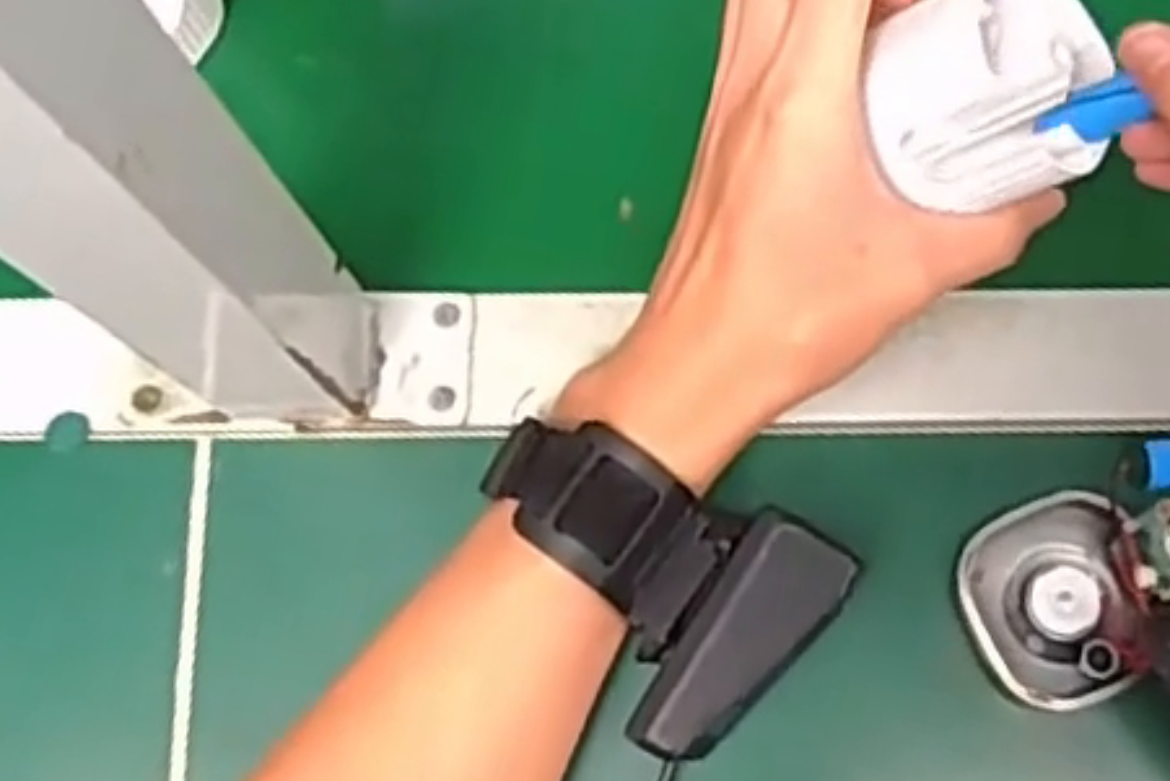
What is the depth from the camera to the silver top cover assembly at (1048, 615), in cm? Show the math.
Edge pixels: (1048, 495), (1048, 714)
Actual size across the line of sight ~ 6.0 cm
Apparent size = 714 - 495 = 219 px
Focal length ~ 1520 px
Distance from the camera = focal length * actual size / apparent size = 1520 * 6.0 / 219 = 41.6 cm
